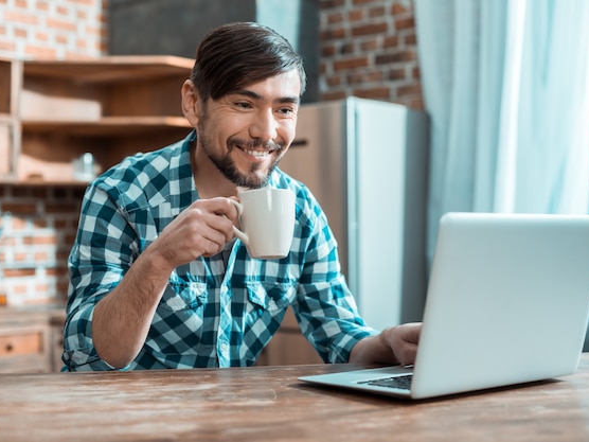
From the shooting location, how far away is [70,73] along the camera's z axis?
4.08m

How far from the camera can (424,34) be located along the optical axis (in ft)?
12.4

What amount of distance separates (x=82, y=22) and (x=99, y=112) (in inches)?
20.4

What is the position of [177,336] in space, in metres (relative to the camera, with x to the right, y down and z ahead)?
(-0.24, 0.24, 1.71)

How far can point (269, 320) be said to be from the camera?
72.2 inches

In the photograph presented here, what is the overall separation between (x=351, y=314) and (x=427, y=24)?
227cm

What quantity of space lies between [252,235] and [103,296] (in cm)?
39

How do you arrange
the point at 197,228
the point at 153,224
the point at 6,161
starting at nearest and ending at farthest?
the point at 197,228, the point at 153,224, the point at 6,161

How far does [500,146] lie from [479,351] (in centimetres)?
241

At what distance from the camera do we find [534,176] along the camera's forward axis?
3347mm

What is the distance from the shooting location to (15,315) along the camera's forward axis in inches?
139

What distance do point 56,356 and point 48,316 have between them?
0.18 m

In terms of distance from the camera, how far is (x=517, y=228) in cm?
111

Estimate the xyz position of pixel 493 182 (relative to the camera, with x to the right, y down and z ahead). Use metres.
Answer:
(0.82, -0.16, 3.48)

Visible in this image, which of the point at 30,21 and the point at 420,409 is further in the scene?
the point at 30,21

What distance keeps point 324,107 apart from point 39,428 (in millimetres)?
2669

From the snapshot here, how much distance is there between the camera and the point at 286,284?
183cm

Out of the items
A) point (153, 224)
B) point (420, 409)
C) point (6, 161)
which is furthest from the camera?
point (6, 161)

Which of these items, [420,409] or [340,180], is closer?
[420,409]

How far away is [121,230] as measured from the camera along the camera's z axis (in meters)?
1.67

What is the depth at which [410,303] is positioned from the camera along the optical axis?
12.2 ft

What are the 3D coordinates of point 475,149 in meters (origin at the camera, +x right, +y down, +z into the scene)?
(0.78, -0.30, 3.60)

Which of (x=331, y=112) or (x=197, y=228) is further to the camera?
(x=331, y=112)
